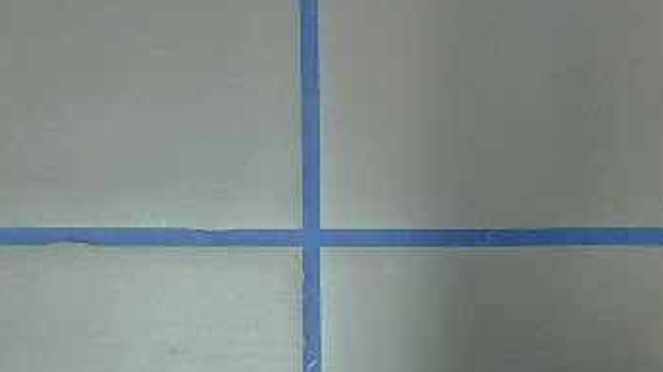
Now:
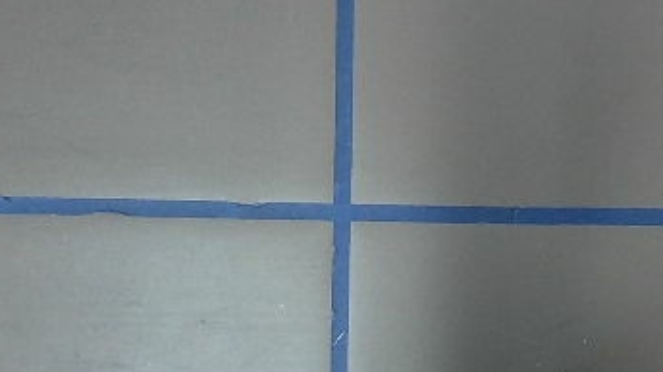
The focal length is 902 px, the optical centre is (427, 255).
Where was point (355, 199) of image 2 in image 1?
[325, 224]
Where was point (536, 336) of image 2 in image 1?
[513, 359]
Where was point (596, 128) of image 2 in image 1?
[570, 146]
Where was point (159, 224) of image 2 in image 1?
[124, 253]
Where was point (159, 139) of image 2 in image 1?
[122, 166]
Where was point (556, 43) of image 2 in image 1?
[527, 60]
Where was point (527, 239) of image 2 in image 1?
[501, 262]
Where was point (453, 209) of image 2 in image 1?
[426, 232]
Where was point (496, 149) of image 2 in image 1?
[468, 170]
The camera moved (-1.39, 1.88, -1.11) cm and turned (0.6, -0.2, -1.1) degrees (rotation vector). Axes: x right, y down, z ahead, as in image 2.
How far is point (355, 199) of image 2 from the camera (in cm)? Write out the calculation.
Same point in image 1: (325, 224)
Lens distortion: small
Without the rotation = (325, 224) rotated by (-0.6, 0.2, 1.1) degrees = (329, 232)
Shift in y = 232 - 199 = 33 px
Pixels from centre = 232 - 255 = -23 px
Depth = (focal length × move down - pixels from centre × move ahead) / shift = (902 × 1.88 - (-23) × (-1.11)) / 33 = (1695.76 - 25.53) / 33 = 1670.23 / 33 = 50.6 cm
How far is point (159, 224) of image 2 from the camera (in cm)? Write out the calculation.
Same point in image 1: (124, 253)
Lens distortion: small
Without the rotation = (124, 253) rotated by (-0.6, 0.2, 1.1) degrees = (128, 257)
Shift in y = 257 - 224 = 33 px
Pixels from centre = 257 - 255 = 2 px
Depth = (focal length × move down - pixels from centre × move ahead) / shift = (902 × 1.88 - 2 × (-1.11)) / 33 = (1695.76 - (-2.22)) / 33 = 1697.98 / 33 = 51.5 cm
